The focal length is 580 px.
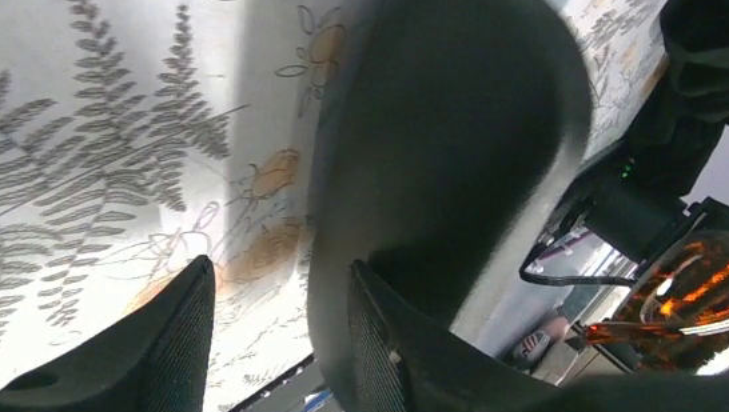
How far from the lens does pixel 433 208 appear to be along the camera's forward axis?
0.113 m

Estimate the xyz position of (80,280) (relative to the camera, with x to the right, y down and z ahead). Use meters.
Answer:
(-0.075, 0.020, 0.143)

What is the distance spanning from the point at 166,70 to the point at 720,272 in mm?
170

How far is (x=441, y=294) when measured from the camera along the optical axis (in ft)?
0.397

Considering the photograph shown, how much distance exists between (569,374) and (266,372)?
2.645 feet

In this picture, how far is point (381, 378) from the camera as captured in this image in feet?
0.309

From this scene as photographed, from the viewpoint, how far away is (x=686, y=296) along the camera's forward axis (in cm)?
19.2

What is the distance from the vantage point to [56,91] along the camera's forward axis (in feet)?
0.342

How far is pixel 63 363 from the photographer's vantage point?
7.7 cm

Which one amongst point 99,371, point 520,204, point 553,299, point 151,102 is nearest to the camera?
point 99,371

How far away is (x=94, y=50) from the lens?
0.343 ft

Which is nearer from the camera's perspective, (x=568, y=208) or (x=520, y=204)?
(x=520, y=204)

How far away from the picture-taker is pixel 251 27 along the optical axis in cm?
13.1

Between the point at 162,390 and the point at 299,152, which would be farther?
the point at 299,152

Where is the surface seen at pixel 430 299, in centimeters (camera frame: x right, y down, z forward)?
(1.3, 2.0, 12.4)

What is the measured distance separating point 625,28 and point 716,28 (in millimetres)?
72

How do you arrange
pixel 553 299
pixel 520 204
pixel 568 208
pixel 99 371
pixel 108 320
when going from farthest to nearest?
pixel 553 299, pixel 568 208, pixel 108 320, pixel 520 204, pixel 99 371

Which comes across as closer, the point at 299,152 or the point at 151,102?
the point at 151,102

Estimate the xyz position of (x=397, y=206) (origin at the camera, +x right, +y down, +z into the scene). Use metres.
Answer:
(0.006, 0.000, 0.123)

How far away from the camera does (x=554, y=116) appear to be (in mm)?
90

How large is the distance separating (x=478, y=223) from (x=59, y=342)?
4.77 inches

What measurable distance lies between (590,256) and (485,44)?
2.070 ft
